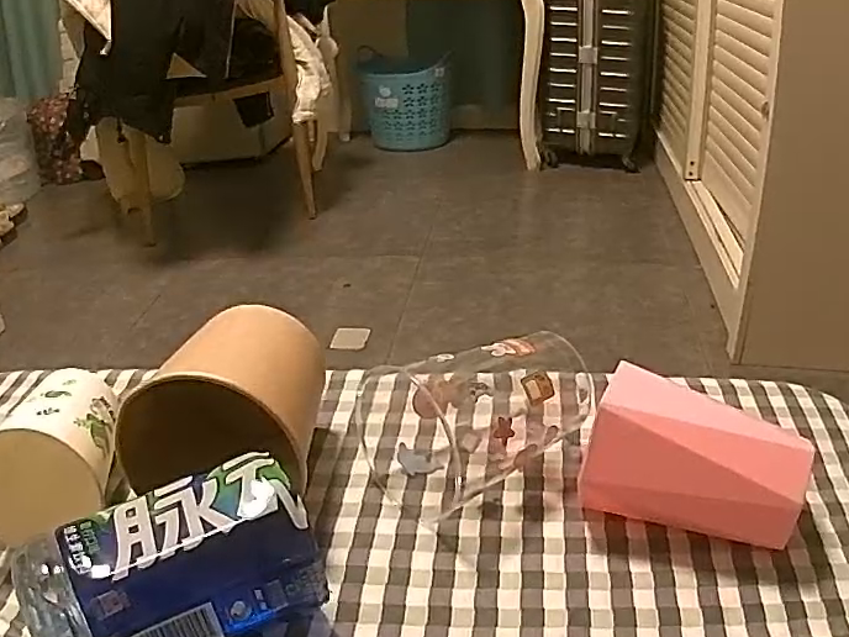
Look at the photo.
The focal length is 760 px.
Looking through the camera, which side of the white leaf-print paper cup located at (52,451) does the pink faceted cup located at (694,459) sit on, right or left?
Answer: right
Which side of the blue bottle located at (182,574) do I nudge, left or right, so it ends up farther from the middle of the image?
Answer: right
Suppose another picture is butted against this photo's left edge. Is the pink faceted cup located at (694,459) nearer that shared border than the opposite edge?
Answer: no
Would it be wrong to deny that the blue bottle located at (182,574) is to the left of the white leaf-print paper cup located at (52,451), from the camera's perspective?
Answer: no
